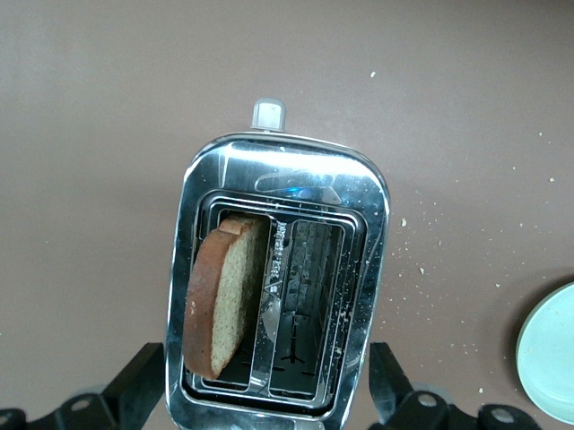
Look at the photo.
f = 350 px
Input: What distance is the point at (458, 378) from the camera at?
Output: about 0.456 m
Input: how far away is the point at (473, 356) from the camera in this shot
Output: about 0.450 m
Input: farther from camera: the point at (240, 383) or the point at (440, 416)?
Output: the point at (240, 383)
Input: Is the point at (154, 39) less than 0.18 m from the camera? Answer yes or no.
Output: no
